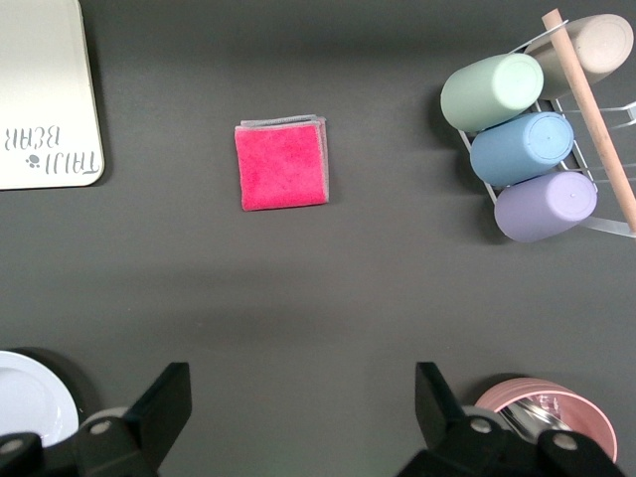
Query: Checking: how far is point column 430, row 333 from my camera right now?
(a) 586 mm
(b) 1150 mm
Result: a
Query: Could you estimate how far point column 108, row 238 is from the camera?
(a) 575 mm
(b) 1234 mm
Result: a
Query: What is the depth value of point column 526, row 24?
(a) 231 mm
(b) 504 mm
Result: b
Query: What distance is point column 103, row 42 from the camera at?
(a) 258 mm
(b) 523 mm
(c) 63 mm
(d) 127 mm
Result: b
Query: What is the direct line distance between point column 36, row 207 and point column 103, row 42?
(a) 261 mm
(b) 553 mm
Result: a
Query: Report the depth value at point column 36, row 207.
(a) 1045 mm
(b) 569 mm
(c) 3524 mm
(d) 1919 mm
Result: b
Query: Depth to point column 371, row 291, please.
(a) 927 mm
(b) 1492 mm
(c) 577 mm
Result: c
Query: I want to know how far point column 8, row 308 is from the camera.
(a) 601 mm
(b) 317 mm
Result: a
